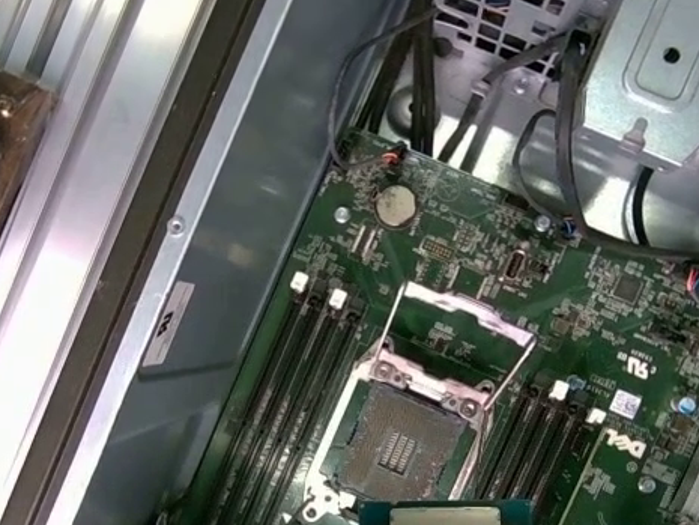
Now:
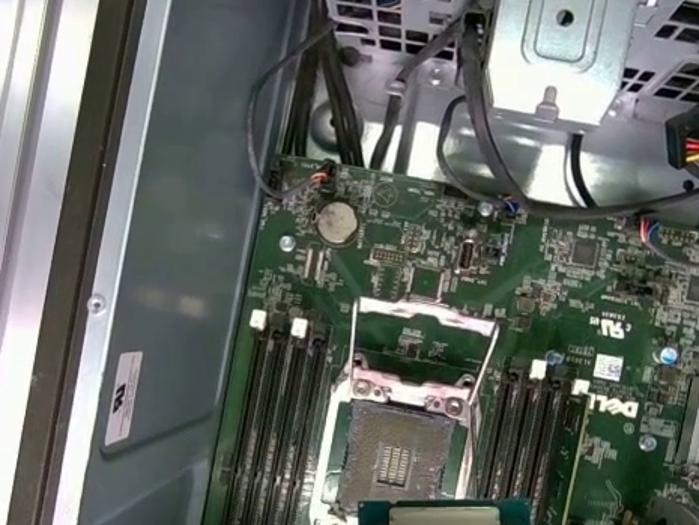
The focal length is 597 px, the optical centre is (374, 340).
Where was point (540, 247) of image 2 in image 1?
[586, 273]
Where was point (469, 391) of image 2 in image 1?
[488, 397]
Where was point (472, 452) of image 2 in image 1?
[476, 456]
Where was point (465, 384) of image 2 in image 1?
[484, 389]
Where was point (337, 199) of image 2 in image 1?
[400, 183]
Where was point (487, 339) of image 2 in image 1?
[520, 349]
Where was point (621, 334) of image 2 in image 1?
[645, 375]
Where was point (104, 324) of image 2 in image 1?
[179, 246]
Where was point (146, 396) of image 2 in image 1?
[186, 329]
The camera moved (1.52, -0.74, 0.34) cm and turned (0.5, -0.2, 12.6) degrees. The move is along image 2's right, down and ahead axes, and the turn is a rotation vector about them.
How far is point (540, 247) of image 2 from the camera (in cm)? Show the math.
Same point in image 1: (586, 273)
Lens distortion: small
With the camera's turn undone = (586, 273) rotated by (-0.5, 0.2, -12.6) degrees = (569, 233)
Shift in x = 569 - 540 = 29 px
Pixels from centre = 569 - 374 = 195 px
Depth = (focal length · move right - pixels from centre · move ahead) / shift = (597 · 1.52 - 195 · 0.34) / 29 = (907.44 - 66.3) / 29 = 841.14 / 29 = 29.0 cm
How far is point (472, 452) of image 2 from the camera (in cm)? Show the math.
Same point in image 1: (476, 456)
Lens distortion: small
With the camera's turn undone = (476, 456) rotated by (-0.5, 0.2, -12.6) degrees = (502, 436)
Shift in x = 502 - 472 = 30 px
Pixels from centre = 502 - 374 = 128 px
Depth = (focal length · move right - pixels from centre · move ahead) / shift = (597 · 1.52 - 128 · 0.34) / 30 = (907.44 - 43.52) / 30 = 863.92 / 30 = 28.8 cm
